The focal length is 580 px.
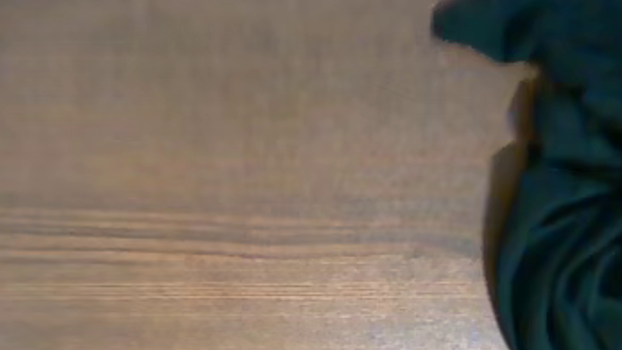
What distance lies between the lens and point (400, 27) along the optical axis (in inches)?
17.40

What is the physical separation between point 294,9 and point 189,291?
0.705 ft

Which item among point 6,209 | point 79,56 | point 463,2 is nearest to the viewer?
point 6,209

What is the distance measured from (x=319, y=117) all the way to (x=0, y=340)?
268 mm

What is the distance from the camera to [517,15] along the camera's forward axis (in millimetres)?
438

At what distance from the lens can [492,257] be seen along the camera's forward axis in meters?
0.415

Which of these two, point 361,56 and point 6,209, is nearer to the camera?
point 6,209

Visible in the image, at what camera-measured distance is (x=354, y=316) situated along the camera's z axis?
0.395m

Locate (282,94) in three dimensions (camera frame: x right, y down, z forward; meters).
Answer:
(-0.022, -0.056, 0.420)

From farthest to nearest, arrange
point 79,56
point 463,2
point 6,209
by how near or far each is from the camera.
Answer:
point 463,2, point 79,56, point 6,209

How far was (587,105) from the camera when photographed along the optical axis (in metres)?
0.416

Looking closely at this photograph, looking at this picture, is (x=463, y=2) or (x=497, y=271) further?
(x=463, y=2)

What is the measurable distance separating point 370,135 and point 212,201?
0.120 meters

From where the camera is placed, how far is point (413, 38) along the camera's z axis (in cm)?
44.1

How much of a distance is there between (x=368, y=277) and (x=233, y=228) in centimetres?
9.8

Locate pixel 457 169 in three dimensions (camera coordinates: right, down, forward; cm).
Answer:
(10.1, -0.3, 42.5)

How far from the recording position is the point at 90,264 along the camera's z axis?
37.8 cm

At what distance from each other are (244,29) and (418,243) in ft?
0.639

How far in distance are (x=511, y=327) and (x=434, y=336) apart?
0.051 meters

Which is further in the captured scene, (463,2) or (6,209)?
(463,2)

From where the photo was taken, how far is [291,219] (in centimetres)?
40.2

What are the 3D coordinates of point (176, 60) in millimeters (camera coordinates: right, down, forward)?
(-97, -81, 416)

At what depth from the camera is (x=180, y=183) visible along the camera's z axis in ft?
1.304
